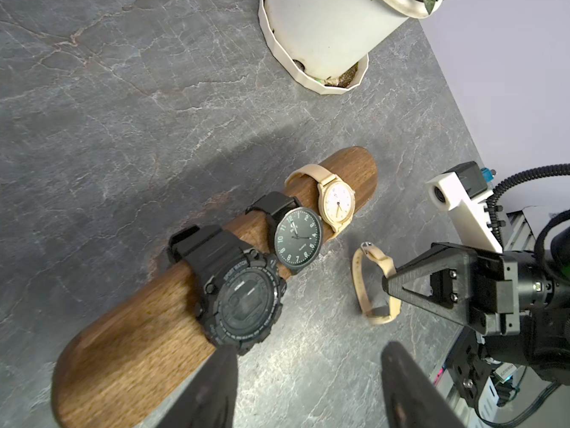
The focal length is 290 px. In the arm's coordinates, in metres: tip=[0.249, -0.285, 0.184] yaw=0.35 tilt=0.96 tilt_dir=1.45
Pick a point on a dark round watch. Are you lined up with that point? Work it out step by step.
Dark round watch: at (297, 236)
Where the gripper would land if it went straight down: (189, 331)
Offset right in the picture ≈ 0.042 m
Offset up in the picture ≈ 0.058 m
Picture right, in the arm's axes = (cos(yaw), sin(yaw)) = (cos(0.35), sin(0.35)) = (0.939, 0.343)
Picture up, in the arm's axes = (-sin(yaw), cos(yaw)) = (-0.343, 0.939)
Move = offset right × picture right + offset up × picture up = 0.042 × (0.939, 0.343) + 0.058 × (-0.343, 0.939) = (0.020, 0.069) m
Goal = tip + move = (0.249, -0.285) + (0.020, 0.069) = (0.269, -0.216) m
Distance to move = √(0.020² + 0.069²) = 0.072 m
Lined up (within 0.02 m)? 0.072 ≥ 0.02, so no
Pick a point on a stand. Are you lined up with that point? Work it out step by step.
Stand: at (139, 343)
Where the gripper would land if it went straight down: (189, 331)
Offset right in the picture ≈ -0.042 m
Offset up in the picture ≈ 0.001 m
Picture right, in the arm's axes = (cos(yaw), sin(yaw)) = (cos(0.35), sin(0.35)) = (0.939, 0.343)
Picture up, in the arm's axes = (-sin(yaw), cos(yaw)) = (-0.343, 0.939)
Move = offset right × picture right + offset up × picture up = -0.042 × (0.939, 0.343) + 0.001 × (-0.343, 0.939) = (-0.040, -0.013) m
Goal = tip + move = (0.249, -0.285) + (-0.040, -0.013) = (0.209, -0.298) m
Distance to move = √((-0.040)² + (-0.013)²) = 0.042 m
Lined up (within 0.02 m)? 0.042 ≥ 0.02, so no
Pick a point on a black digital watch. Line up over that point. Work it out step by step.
Black digital watch: at (242, 296)
Where the gripper would land if it went straight down: (189, 331)
Offset right in the picture ≈ 0.003 m
Offset up in the picture ≈ 0.021 m
Picture right, in the arm's axes = (cos(yaw), sin(yaw)) = (cos(0.35), sin(0.35)) = (0.939, 0.343)
Picture up, in the arm's axes = (-sin(yaw), cos(yaw)) = (-0.343, 0.939)
Move = offset right × picture right + offset up × picture up = 0.003 × (0.939, 0.343) + 0.021 × (-0.343, 0.939) = (-0.004, 0.021) m
Goal = tip + move = (0.249, -0.285) + (-0.004, 0.021) = (0.245, -0.264) m
Distance to move = √((-0.004)² + 0.021²) = 0.021 m
Already lined up (within 0.02 m)? 0.021 ≥ 0.02, so no
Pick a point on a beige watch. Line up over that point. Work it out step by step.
Beige watch: at (336, 205)
Where the gripper would land if it went straight down: (189, 331)
Offset right in the picture ≈ 0.075 m
Offset up in the picture ≈ 0.085 m
Picture right, in the arm's axes = (cos(yaw), sin(yaw)) = (cos(0.35), sin(0.35)) = (0.939, 0.343)
Picture up, in the arm's axes = (-sin(yaw), cos(yaw)) = (-0.343, 0.939)
Move = offset right × picture right + offset up × picture up = 0.075 × (0.939, 0.343) + 0.085 × (-0.343, 0.939) = (0.041, 0.106) m
Goal = tip + move = (0.249, -0.285) + (0.041, 0.106) = (0.290, -0.179) m
Distance to move = √(0.041² + 0.106²) = 0.114 m
Already lined up (within 0.02 m)? 0.114 ≥ 0.02, so no
